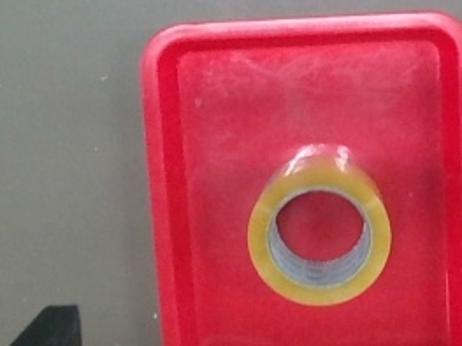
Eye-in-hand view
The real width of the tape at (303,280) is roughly 11.4 cm.
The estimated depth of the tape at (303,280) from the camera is 54.2 cm.
